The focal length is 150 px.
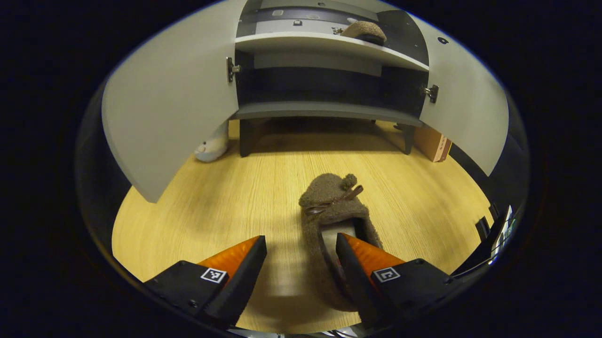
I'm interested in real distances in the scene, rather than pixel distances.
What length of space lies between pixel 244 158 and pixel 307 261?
0.934 ft

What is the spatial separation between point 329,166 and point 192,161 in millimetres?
356

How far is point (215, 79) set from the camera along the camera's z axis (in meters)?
0.15

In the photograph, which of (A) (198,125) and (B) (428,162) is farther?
(B) (428,162)

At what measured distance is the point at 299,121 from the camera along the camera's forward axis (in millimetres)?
519

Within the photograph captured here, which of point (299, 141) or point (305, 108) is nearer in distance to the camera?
point (305, 108)

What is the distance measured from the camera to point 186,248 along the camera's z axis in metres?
0.15

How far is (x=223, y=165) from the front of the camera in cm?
31.8

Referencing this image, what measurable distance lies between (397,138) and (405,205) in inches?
13.68

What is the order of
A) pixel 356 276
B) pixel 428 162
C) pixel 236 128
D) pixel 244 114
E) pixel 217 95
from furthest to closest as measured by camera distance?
pixel 236 128
pixel 428 162
pixel 244 114
pixel 217 95
pixel 356 276

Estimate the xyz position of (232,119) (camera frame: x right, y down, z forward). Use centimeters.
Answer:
(-13.4, -11.5, 26.1)

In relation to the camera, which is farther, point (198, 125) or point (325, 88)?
point (325, 88)

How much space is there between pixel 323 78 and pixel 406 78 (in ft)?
1.01

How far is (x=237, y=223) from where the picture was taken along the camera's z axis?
0.20 meters

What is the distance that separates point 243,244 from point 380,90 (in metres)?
0.69

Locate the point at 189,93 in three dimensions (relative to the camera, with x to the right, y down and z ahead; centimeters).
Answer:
(-12.1, -9.6, 10.8)

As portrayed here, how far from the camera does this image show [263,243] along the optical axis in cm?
13.8

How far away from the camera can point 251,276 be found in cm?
8.7

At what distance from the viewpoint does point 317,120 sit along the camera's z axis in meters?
0.53

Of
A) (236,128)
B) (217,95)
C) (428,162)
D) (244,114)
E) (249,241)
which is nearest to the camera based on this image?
(249,241)

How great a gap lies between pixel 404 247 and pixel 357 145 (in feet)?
1.05

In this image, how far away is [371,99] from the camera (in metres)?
0.41

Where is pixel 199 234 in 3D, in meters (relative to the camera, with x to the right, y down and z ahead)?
(-0.160, 0.117, 0.179)
